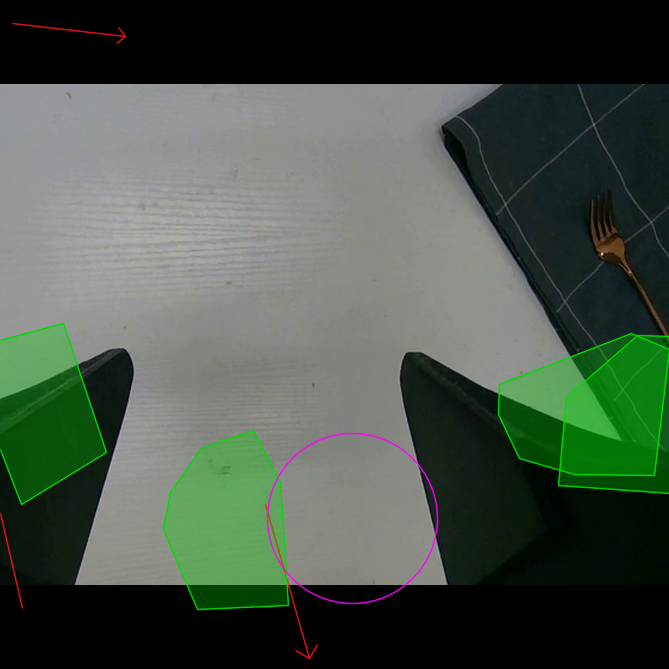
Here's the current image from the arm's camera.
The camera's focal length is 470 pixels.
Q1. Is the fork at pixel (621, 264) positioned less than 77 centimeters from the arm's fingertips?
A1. Yes.

